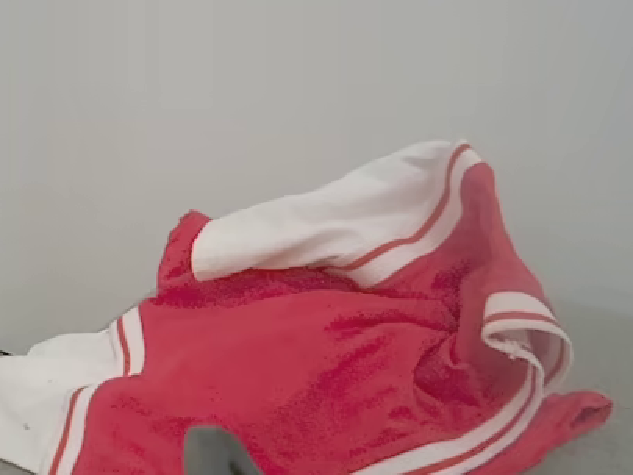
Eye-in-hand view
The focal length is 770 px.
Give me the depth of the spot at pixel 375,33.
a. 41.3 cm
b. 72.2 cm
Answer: b
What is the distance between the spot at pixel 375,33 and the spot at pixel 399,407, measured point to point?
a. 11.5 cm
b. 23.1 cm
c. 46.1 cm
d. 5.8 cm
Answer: c
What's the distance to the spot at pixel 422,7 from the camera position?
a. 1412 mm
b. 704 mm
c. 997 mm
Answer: b
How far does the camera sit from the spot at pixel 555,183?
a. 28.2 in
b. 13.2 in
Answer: a
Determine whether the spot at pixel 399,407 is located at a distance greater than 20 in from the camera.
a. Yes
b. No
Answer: b
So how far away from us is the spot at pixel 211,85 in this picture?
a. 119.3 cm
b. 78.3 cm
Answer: b
